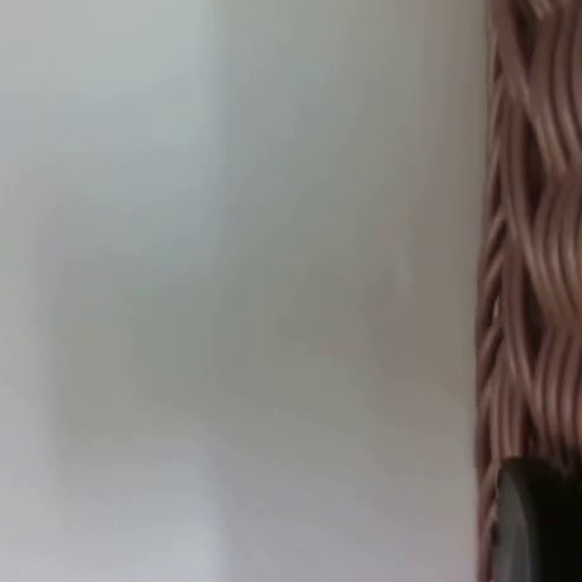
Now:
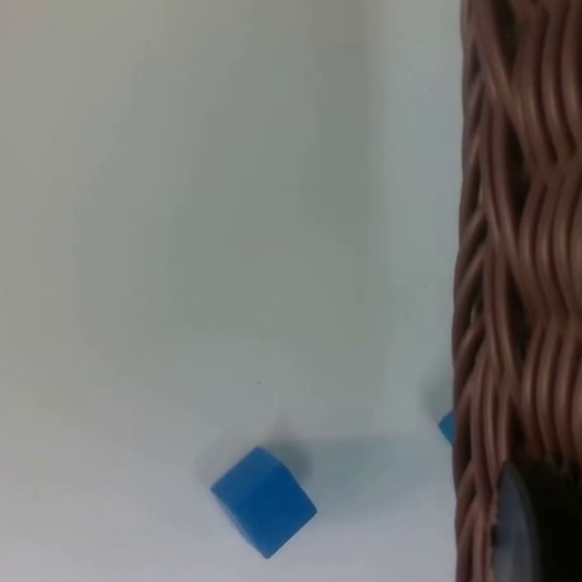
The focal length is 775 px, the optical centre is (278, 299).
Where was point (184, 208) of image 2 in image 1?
out of view
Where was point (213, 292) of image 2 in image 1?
out of view
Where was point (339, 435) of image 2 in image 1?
out of view
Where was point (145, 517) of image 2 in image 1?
out of view
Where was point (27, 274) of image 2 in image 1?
out of view
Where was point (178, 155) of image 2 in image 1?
out of view
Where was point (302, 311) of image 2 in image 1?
out of view
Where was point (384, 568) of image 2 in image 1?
out of view
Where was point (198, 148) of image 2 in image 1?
out of view
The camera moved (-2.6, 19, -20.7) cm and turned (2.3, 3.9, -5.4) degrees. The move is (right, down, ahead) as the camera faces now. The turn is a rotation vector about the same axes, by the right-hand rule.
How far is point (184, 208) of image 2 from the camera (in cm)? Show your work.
Match in image 1: out of view, so can't triangulate
Estimated depth ≈ 33.2 cm
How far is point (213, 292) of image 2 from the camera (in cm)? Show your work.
Match in image 1: out of view, so can't triangulate
Estimated depth ≈ 33.9 cm
